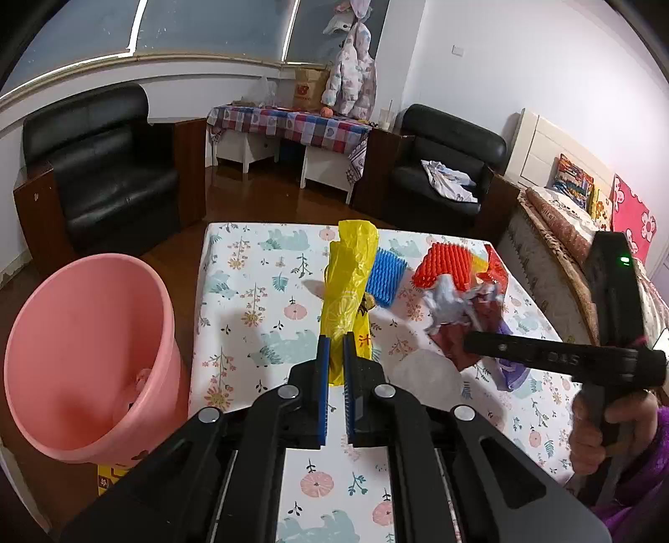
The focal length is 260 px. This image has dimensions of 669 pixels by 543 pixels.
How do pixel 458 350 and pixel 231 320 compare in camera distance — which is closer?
pixel 458 350

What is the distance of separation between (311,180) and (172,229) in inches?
39.64

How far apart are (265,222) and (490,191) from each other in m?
1.234

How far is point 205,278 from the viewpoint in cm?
25.9

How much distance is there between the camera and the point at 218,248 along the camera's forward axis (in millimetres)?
298

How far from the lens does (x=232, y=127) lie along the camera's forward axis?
1605mm

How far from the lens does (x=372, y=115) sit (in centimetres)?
172.2

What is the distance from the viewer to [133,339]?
26.8 centimetres

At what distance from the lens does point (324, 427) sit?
0.069 meters

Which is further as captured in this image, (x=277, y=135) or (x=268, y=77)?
(x=268, y=77)

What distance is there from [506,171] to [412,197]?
921mm

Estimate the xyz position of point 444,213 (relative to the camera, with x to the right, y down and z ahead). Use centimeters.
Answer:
(60.2, -34.3, 130.8)

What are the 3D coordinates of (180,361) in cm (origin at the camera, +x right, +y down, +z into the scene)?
(-13.6, 7.5, 18.7)

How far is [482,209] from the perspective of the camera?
4.016 feet

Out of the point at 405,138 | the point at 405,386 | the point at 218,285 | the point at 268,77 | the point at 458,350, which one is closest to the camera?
the point at 405,386

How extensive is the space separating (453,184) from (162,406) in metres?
1.530

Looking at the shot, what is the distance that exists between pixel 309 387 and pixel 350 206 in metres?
1.645

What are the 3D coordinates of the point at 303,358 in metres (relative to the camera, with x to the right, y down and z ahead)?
(-0.029, 0.075, 0.224)

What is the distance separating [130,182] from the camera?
75.4cm

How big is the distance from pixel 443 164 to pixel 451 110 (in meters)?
0.543

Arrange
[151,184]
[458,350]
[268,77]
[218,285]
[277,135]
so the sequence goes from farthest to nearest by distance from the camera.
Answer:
[268,77] > [277,135] > [151,184] > [218,285] > [458,350]

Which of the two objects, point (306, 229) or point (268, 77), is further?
point (268, 77)

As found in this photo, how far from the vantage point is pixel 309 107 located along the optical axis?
1611mm
